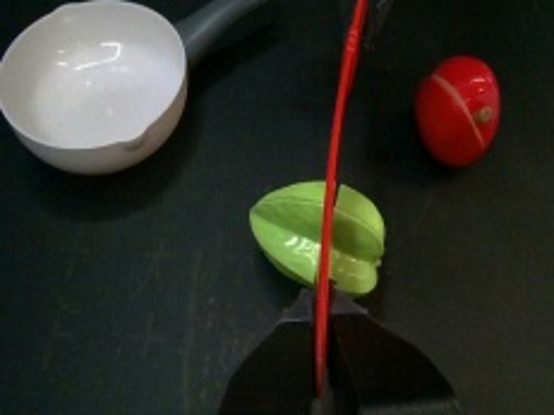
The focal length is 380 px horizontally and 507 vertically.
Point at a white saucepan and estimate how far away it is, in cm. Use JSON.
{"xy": [92, 85], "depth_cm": 27.1}
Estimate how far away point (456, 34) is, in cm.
32.3
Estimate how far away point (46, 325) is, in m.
0.207
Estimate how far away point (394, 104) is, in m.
0.286
